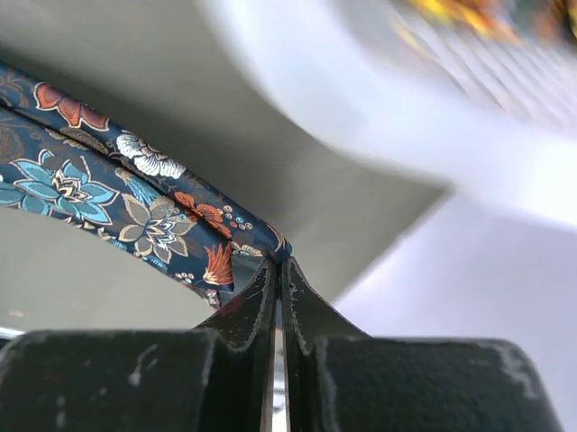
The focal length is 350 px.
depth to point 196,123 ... 6.2 in
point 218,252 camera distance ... 6.0 in
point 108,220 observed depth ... 5.9 in
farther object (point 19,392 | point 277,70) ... point 277,70
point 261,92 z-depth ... 6.1 in
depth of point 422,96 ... 6.7 in
